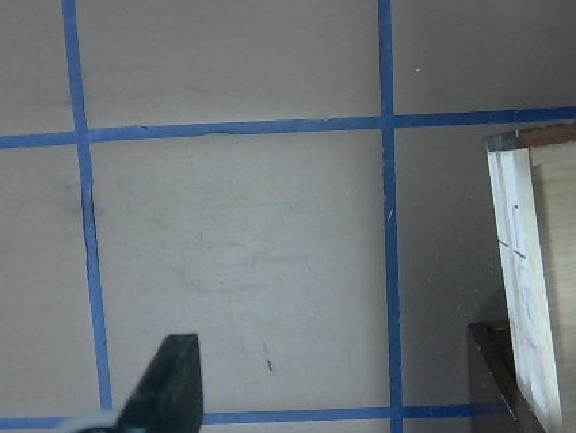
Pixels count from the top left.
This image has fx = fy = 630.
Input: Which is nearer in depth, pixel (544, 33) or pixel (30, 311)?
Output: Pixel (544, 33)
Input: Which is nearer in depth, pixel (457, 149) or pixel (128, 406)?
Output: Pixel (128, 406)
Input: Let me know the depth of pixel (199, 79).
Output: About 19.1 inches
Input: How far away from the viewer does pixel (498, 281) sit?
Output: About 19.2 inches
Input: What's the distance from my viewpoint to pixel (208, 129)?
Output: About 19.4 inches
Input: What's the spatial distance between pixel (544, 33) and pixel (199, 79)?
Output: About 10.3 inches
